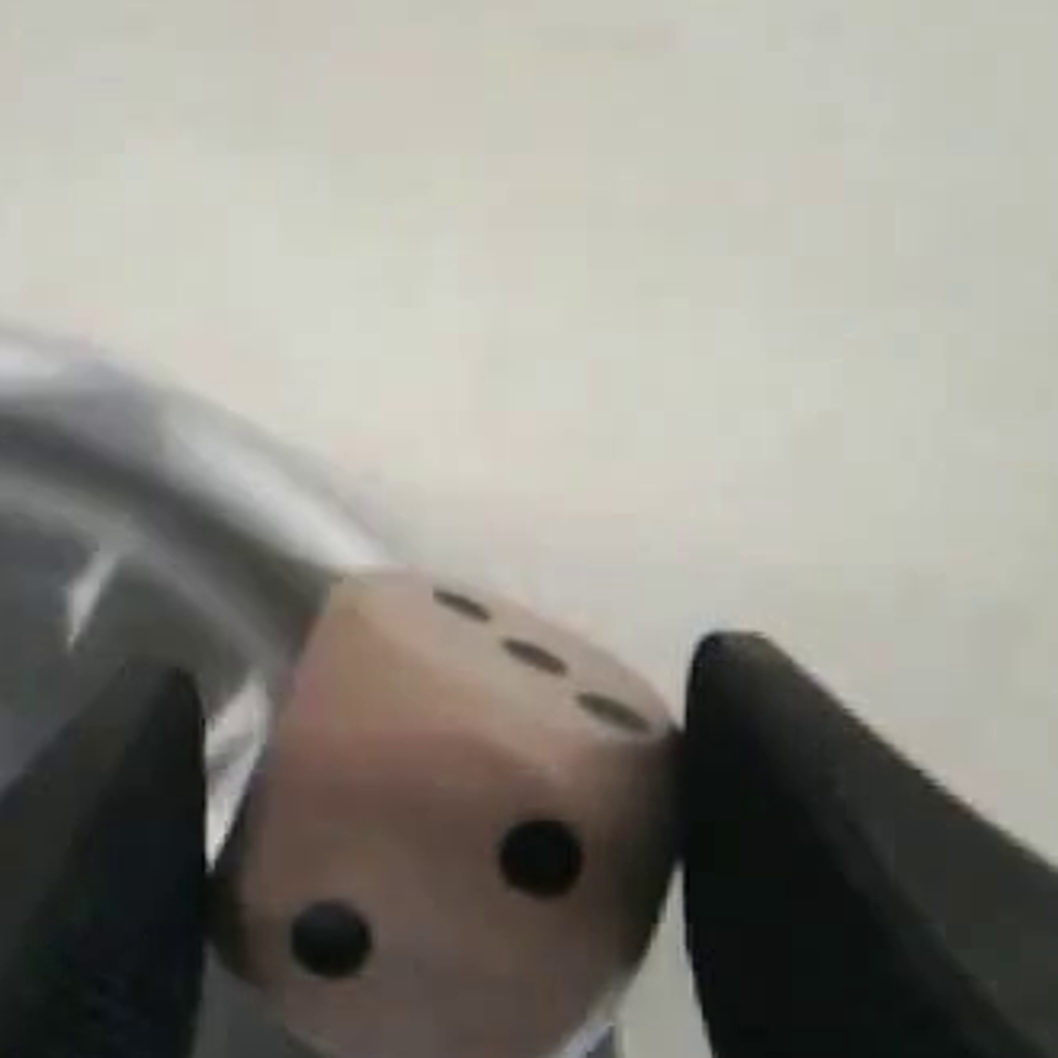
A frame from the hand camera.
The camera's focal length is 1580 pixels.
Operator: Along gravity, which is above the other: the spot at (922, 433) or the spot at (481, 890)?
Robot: The spot at (481, 890)
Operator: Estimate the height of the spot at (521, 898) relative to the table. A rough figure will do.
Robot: ~11 cm
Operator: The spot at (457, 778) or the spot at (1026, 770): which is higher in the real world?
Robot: The spot at (457, 778)
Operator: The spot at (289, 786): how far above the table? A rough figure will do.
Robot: ~10 cm
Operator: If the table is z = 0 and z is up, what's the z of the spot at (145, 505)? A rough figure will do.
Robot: ~4 cm
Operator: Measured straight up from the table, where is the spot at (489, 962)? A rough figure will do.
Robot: ~11 cm
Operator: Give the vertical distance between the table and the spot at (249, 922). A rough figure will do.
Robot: ~10 cm
